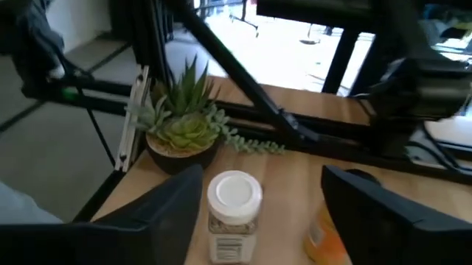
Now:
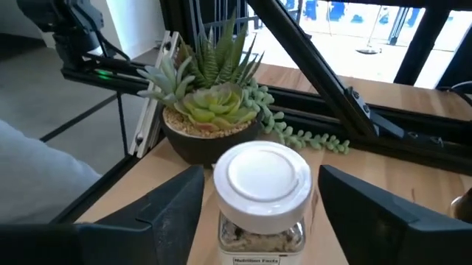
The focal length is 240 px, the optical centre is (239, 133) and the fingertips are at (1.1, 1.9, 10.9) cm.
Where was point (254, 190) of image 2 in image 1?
[230, 201]
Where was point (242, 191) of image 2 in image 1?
[223, 203]
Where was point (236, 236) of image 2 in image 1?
[218, 225]
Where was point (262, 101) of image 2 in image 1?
[221, 123]
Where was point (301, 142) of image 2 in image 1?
[250, 148]
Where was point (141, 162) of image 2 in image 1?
[127, 175]
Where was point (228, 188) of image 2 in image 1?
[216, 201]
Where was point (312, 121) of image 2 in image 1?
[258, 131]
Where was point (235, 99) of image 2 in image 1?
[202, 125]
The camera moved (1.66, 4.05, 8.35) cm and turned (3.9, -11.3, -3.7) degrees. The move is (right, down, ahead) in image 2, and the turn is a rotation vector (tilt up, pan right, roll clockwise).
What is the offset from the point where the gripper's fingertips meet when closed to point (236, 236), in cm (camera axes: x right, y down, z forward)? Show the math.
In image 1: (218, 225)
Lens distortion: small
Without the rotation = (218, 225) rotated by (-3.9, 11.3, 3.7) degrees = (259, 244)
Parallax in x = 259 - 236 = 23 px
Pixels from centre = 259 - 239 = 20 px
Depth = (focal length × move right - pixels from centre × move ahead) / parallax = (240 × 1.66 - 20 × 8.35) / 23 = (398.4 - 167) / 23 = 231.4 / 23 = 10.1 cm
Right of the camera = (x - centre x) × depth / focal length = (236 - 239) × 10.1 / 240 = -0.1 cm
Down from the camera = (y - centre y) × depth / focal length = (236 - 133) × 10.1 / 240 = 4.3 cm
Offset = (right, down, depth) - fingertips = (-0.1, 4.3, 10.1) - (1.1, 1.9, 10.9) = (-1.2, 2.4, -0.8) cm
Would the fingertips close on that exact spot? no
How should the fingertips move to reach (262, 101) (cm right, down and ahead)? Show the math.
In image 1: (221, 123)
Lens distortion: small
Without the rotation = (221, 123) rotated by (-3.9, 11.3, 3.7) degrees = (269, 140)
Parallax in y = 140 - 101 = 39 px
Pixels from centre = 140 - 133 = 7 px
Depth = (focal length × move down - pixels from centre × move ahead) / parallax = (240 × 4.05 - 7 × 8.35) / 39 = (972 - 58.45) / 39 = 913.55 / 39 = 23.4 cm
Right of the camera = (x - centre x) × depth / focal length = (262 - 239) × 23.4 / 240 = 2.2 cm
Down from the camera = (y - centre y) × depth / focal length = (101 - 133) × 23.4 / 240 = -3.1 cm
Offset = (right, down, depth) - fingertips = (2.2, -3.1, 23.4) - (1.1, 1.9, 10.9) = (1.1, -5.0, 12.5) cm
Would the fingertips close on that exact spot? no
